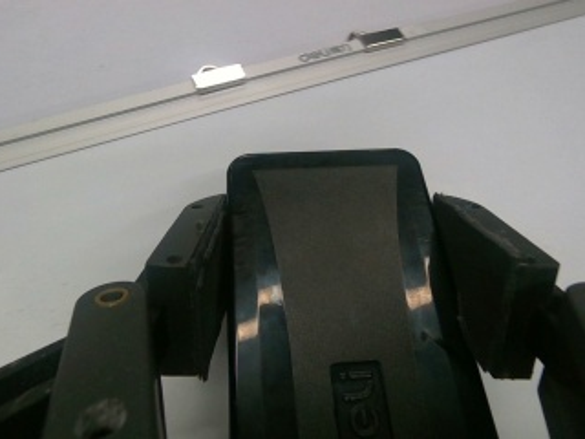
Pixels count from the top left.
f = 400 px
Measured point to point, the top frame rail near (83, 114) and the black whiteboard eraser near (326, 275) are one hundred thirteen millimetres apart.
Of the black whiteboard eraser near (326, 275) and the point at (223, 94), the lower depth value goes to the black whiteboard eraser near (326, 275).
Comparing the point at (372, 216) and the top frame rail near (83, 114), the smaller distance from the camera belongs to the point at (372, 216).
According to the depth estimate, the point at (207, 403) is one hundred millimetres from the camera.
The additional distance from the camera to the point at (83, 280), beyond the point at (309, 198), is twenty-one millimetres.
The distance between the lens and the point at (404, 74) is one hundred sixty-four millimetres.
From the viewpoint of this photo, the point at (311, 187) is ninety-seven millimetres away.
